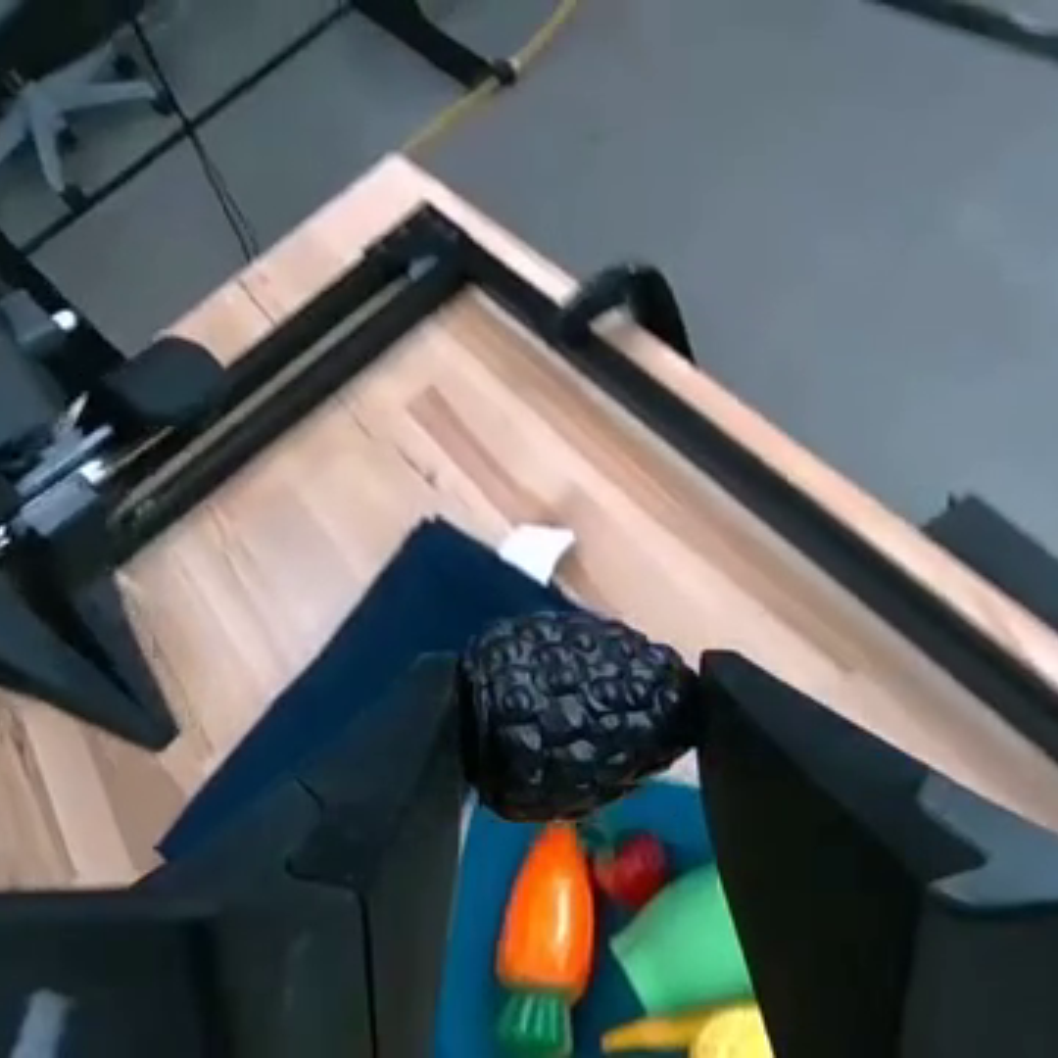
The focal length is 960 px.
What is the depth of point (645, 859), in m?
0.397
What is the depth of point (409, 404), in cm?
62.4
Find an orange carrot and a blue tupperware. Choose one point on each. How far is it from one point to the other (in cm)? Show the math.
Orange carrot: pixel (545, 903), depth ≈ 39.5 cm
Blue tupperware: pixel (489, 918), depth ≈ 39.9 cm
Offset in the image plane ≈ 2.4 cm
Depth offset = 39.9 - 39.5 = 0.4 cm
Total distance = √(offset in the image plane² + depth offset²) = √(2.4² + 0.4²) = 2.4 cm
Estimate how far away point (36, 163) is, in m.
2.869
